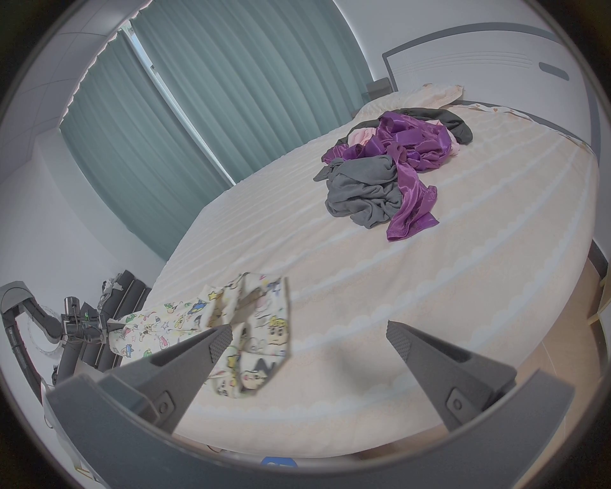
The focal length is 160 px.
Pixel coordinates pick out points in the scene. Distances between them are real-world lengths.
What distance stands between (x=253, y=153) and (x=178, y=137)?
79.1 cm

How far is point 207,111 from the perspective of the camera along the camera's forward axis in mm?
1092

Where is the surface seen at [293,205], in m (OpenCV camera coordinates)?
(-0.032, -0.112, 0.455)

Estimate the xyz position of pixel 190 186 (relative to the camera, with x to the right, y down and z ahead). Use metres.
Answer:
(-1.244, -0.631, 1.504)

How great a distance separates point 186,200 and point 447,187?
2146 mm

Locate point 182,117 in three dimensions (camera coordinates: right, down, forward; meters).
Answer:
(-1.126, -1.160, 1.040)

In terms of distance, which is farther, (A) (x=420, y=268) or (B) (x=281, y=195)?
(B) (x=281, y=195)

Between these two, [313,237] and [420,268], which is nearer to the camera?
[420,268]

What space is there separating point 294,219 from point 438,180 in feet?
1.076

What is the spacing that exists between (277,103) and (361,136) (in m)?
1.336

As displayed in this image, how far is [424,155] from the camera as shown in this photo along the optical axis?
0.922 ft

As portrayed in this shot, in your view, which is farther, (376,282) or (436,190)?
(436,190)

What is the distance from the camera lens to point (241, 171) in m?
1.525

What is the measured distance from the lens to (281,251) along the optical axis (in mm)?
332

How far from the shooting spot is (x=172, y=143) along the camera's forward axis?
1.175m

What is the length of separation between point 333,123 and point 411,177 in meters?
1.617

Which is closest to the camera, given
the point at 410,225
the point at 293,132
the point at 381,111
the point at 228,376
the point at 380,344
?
the point at 380,344

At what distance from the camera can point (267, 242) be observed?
0.385 meters

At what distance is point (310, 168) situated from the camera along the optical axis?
2.054 ft

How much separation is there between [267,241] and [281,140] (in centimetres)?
144.9

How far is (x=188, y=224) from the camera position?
1.786 metres

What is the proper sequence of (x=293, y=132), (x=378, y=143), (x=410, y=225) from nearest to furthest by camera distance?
(x=410, y=225) < (x=378, y=143) < (x=293, y=132)

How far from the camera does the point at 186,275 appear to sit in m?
0.498
